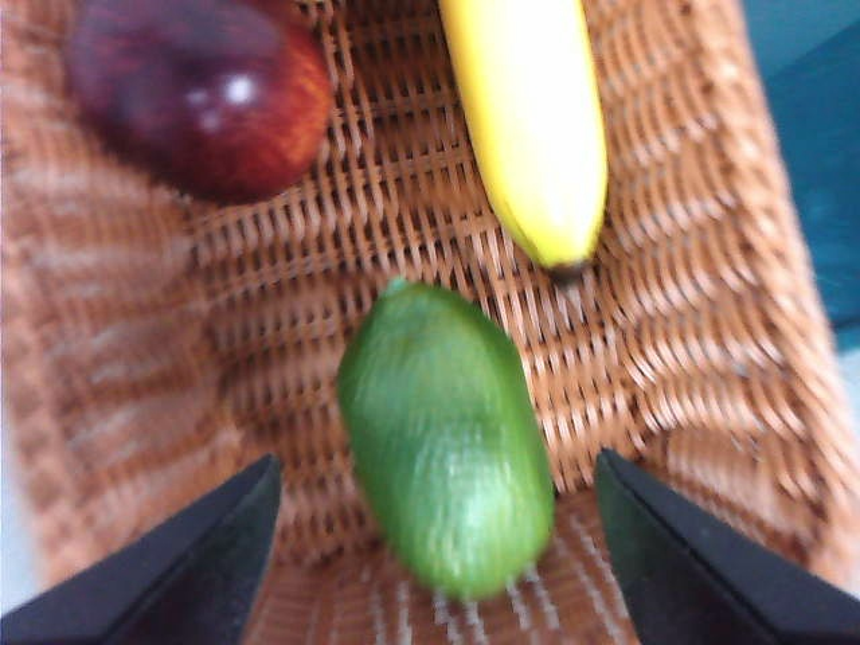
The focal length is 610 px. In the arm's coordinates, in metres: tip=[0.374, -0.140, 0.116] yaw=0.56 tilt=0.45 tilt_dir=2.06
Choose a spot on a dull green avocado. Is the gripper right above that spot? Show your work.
Dull green avocado: at (452, 469)
Spot straight below the gripper: (440, 453)
Gap right in the picture ~ 0.002 m
Gap up in the picture ~ -0.004 m
Picture right, in the arm's axes = (cos(yaw), sin(yaw)) = (cos(0.56), sin(0.56)) = (0.847, 0.531)
Picture up, in the arm's axes = (-sin(yaw), cos(yaw)) = (-0.531, 0.847)
Move = gap right * picture right + gap up * picture up = 0.002 * (0.847, 0.531) + (-0.004) * (-0.531, 0.847) = (0.004, -0.002) m
Goal = tip + move = (0.374, -0.140) + (0.004, -0.002) = (0.378, -0.142) m
Length of the move = sqrt(0.004**2 + (-0.002)**2) = 0.004 m
Lined up (within 0.02 m)? 0.004 < 0.02, so yes
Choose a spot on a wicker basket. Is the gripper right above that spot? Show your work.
Wicker basket: at (178, 329)
Spot straight below the gripper: (440, 453)
Gap right in the picture ~ -0.080 m
Gap up in the picture ~ 0.035 m
Picture right, in the arm's axes = (cos(yaw), sin(yaw)) = (cos(0.56), sin(0.56)) = (0.847, 0.531)
Picture up, in the arm's axes = (-sin(yaw), cos(yaw)) = (-0.531, 0.847)
Move = gap right * picture right + gap up * picture up = -0.080 * (0.847, 0.531) + 0.035 * (-0.531, 0.847) = (-0.086, -0.013) m
Goal = tip + move = (0.374, -0.140) + (-0.086, -0.013) = (0.288, -0.153) m
Length of the move = sqrt((-0.086)**2 + (-0.013)**2) = 0.087 m
Lined up (within 0.02 m)? 0.087 >= 0.02, so no
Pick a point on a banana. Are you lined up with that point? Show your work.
Banana: at (520, 54)
Spot straight below the gripper: (440, 453)
Gap right in the picture ~ 0.023 m
Gap up in the picture ~ 0.108 m
Picture right, in the arm's axes = (cos(yaw), sin(yaw)) = (cos(0.56), sin(0.56)) = (0.847, 0.531)
Picture up, in the arm's axes = (-sin(yaw), cos(yaw)) = (-0.531, 0.847)
Move = gap right * picture right + gap up * picture up = 0.023 * (0.847, 0.531) + 0.108 * (-0.531, 0.847) = (-0.038, 0.104) m
Goal = tip + move = (0.374, -0.140) + (-0.038, 0.104) = (0.336, -0.036) m
Length of the move = sqrt((-0.038)**2 + 0.104**2) = 0.111 m
Lined up (within 0.02 m)? 0.111 >= 0.02, so no
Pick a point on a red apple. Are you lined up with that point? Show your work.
Red apple: at (204, 90)
Spot straight below the gripper: (440, 453)
Gap right in the picture ~ -0.057 m
Gap up in the picture ~ 0.089 m
Picture right, in the arm's axes = (cos(yaw), sin(yaw)) = (cos(0.56), sin(0.56)) = (0.847, 0.531)
Picture up, in the arm's axes = (-sin(yaw), cos(yaw)) = (-0.531, 0.847)
Move = gap right * picture right + gap up * picture up = -0.057 * (0.847, 0.531) + 0.089 * (-0.531, 0.847) = (-0.096, 0.045) m
Goal = tip + move = (0.374, -0.140) + (-0.096, 0.045) = (0.278, -0.095) m
Length of the move = sqrt((-0.096)**2 + 0.045**2) = 0.106 m
Lined up (within 0.02 m)? 0.106 >= 0.02, so no
